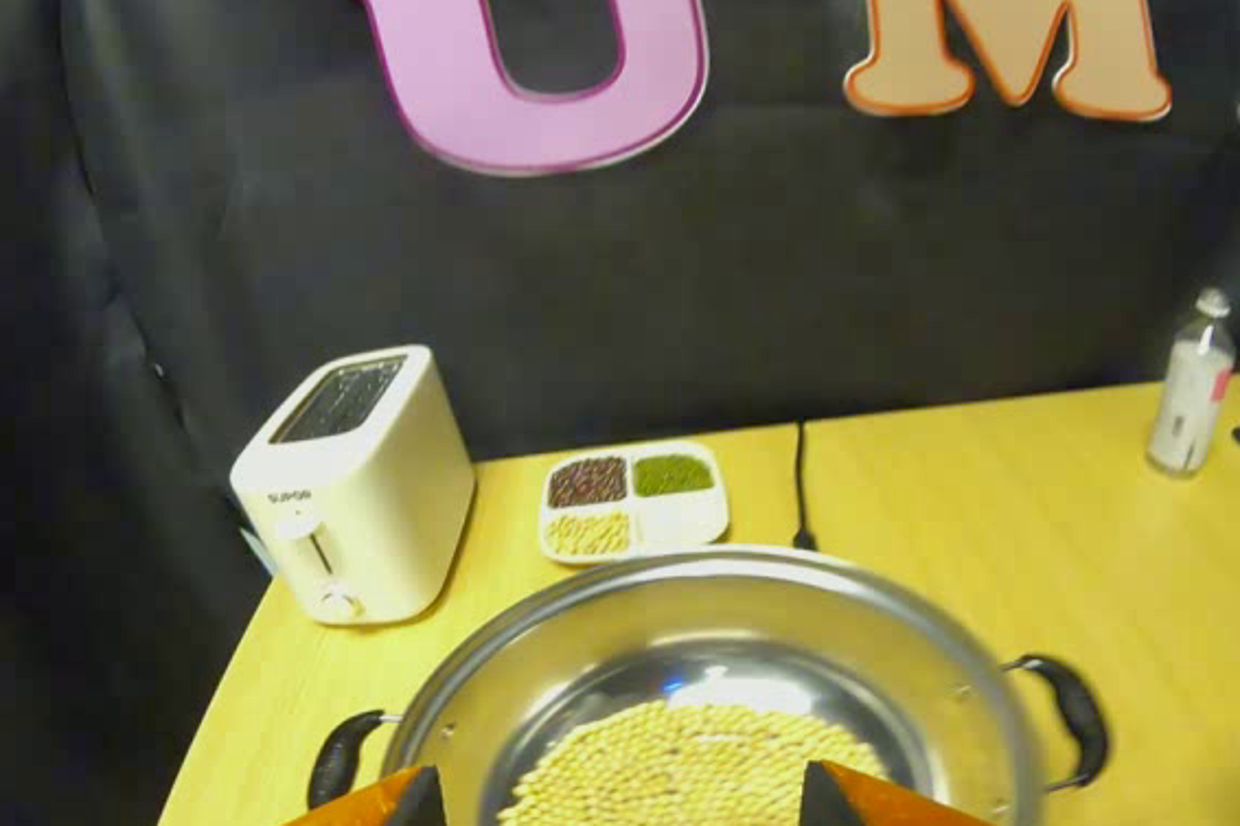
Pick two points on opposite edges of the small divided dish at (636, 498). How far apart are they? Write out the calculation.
True size ≈ 15.2 cm
Opposite edges: (538, 516), (722, 489)
Size in the image = √((722 - 538)² + (516 - 489)²) = 186 px
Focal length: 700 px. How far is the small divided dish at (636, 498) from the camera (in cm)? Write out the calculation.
Depth = focal length · true size / size in the image = 700 · 15.2 / 186 = 57.2 cm
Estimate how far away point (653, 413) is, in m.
0.674
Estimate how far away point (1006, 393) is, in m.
0.632
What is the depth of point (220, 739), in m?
0.410
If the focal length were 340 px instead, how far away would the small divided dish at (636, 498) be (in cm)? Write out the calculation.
Depth = focal length · true size / size in the image = 340 · 15.2 / 186 = 27.8 cm
